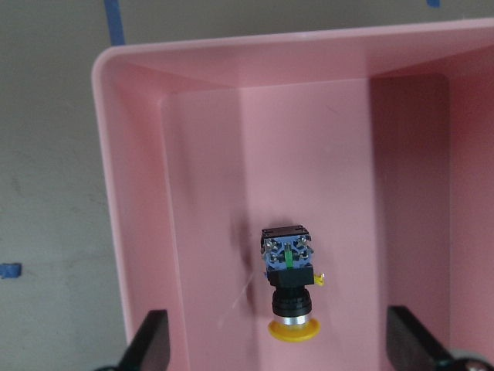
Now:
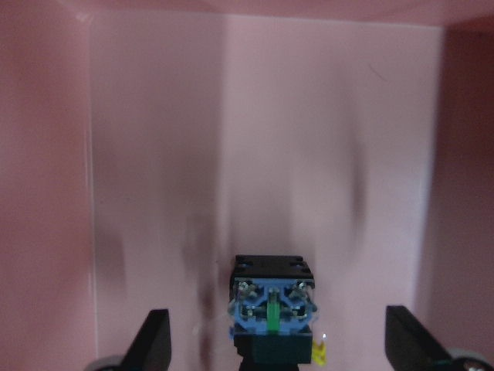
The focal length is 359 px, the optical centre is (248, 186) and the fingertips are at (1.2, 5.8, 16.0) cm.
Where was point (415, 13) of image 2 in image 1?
[349, 74]
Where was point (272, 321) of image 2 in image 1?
[288, 261]
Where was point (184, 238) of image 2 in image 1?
[229, 223]
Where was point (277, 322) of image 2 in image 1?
[291, 262]
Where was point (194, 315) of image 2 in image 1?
[240, 272]
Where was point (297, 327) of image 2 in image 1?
[303, 263]
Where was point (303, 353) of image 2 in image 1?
[309, 278]
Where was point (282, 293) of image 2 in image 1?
[292, 244]
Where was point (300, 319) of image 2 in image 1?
[304, 258]
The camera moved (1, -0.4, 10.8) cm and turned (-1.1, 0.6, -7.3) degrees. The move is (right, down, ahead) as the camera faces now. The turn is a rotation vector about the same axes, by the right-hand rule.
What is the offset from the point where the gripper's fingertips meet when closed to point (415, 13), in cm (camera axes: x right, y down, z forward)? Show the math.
Match in image 1: (349, 74)
Lens distortion: small
Corrected for the turn = (349, 74) rotated by (1.1, -0.6, 7.3) degrees = (359, 80)
Disparity in y = 80 − 13 = 67 px
Pixels from centre = 80 − 186 = -106 px
Depth = (focal length × move down − pixels from centre × move ahead) / disparity = (359 × (-0.4) − (-106) × 10.8) / 67 = (-143.6 − (-1144.8)) / 67 = 1001.2 / 67 = 14.9 cm
Right of the camera = (x − centre x) × depth / focal length = (415 − 248) × 14.9 / 359 = 6.9 cm
Down from the camera = (y − centre y) × depth / focal length = (13 − 186) × 14.9 / 359 = -7.2 cm
Offset = (right, down, depth) − fingertips = (6.9, -7.2, 14.9) − (1.2, 5.8, 16.0) = (5.7, -13.0, -1.1) cm
Between the fingers? no
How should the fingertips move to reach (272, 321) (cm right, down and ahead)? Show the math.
Match in image 1: (288, 261)
Lens distortion: small
Corrected for the turn = (288, 261) rotated by (1.1, -0.6, 7.3) degrees = (275, 258)
Disparity in y = 258 − 321 = -63 px
Pixels from centre = 258 − 186 = 72 px
Depth = (focal length × move down − pixels from centre × move ahead) / disparity = (359 × (-0.4) − 72 × 10.8) / (-63) = (-143.6 − 777.6) / (-63) = -921.2 / (-63) = 14.6 cm
Right of the camera = (x − centre x) × depth / focal length = (272 − 248) × 14.6 / 359 = 1.0 cm
Down from the camera = (y − centre y) × depth / focal length = (321 − 186) × 14.6 / 359 = 5.5 cm
Offset = (right, down, depth) − fingertips = (1.0, 5.5, 14.6) − (1.2, 5.8, 16.0) = (-0.2, -0.3, -1.4) cm
Between the fingers? yes
